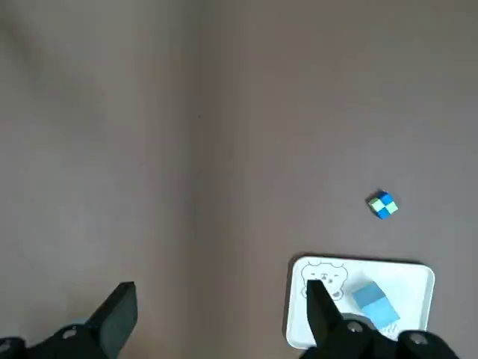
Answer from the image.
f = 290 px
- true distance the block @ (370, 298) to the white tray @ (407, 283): 10 centimetres
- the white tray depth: 62 centimetres
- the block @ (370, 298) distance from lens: 59 centimetres
